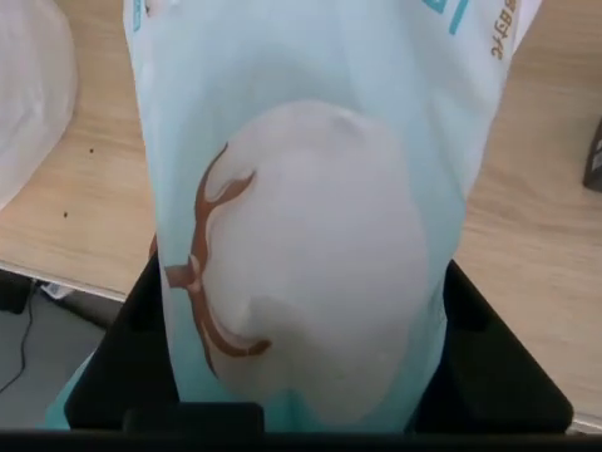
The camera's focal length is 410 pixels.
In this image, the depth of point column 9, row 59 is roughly eleven inches.
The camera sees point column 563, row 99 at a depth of thirteen inches.
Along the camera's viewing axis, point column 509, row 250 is eleven inches out.
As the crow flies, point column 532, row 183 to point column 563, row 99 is three inches.
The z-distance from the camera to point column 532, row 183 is twelve inches.
